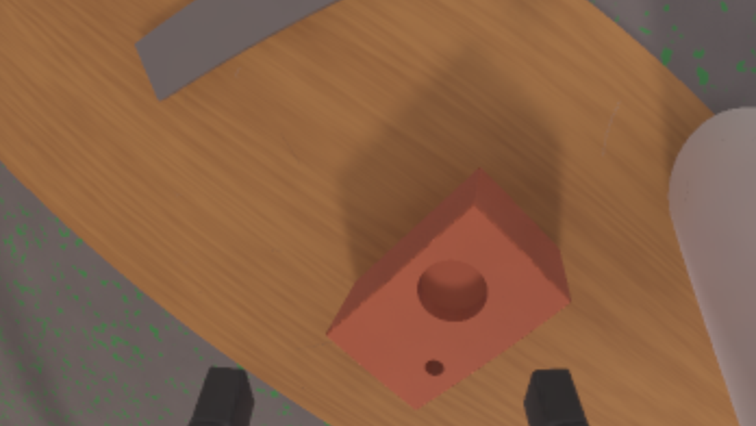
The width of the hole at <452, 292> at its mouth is 2.1 cm.
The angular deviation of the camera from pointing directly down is 25 degrees.
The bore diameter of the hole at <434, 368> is 0.7 cm.
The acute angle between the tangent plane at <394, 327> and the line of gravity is 90 degrees.
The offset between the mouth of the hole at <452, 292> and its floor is 0.7 cm.
